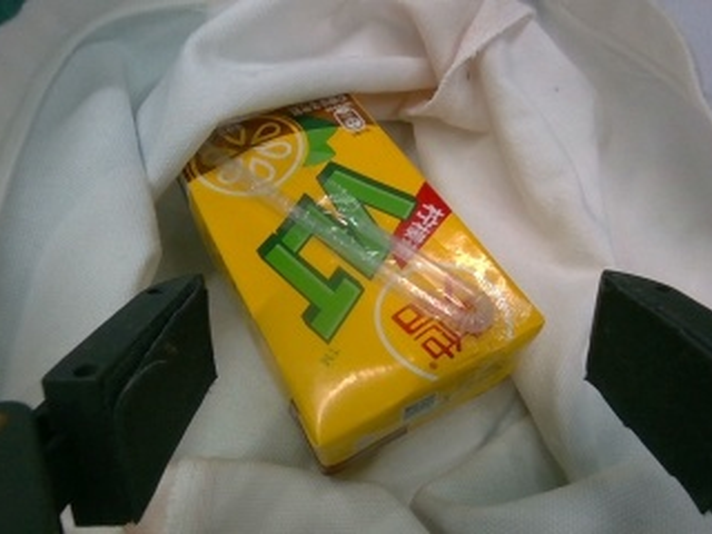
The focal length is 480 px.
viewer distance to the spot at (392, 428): 119mm
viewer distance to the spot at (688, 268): 169mm
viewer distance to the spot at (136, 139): 141mm
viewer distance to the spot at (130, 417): 67mm
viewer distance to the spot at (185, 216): 168mm
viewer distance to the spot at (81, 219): 127mm
